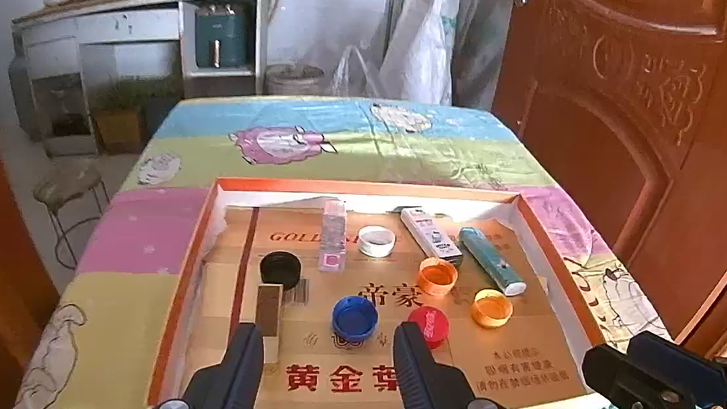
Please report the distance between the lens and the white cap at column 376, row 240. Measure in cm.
33.4 cm.
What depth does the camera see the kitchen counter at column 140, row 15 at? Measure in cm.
132.8 cm.
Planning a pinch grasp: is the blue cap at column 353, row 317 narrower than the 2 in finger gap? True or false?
True.
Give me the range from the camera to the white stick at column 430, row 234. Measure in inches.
13.4 in.
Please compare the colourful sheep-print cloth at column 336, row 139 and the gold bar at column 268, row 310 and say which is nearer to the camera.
The gold bar.
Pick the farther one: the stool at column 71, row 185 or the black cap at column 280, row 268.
The stool.
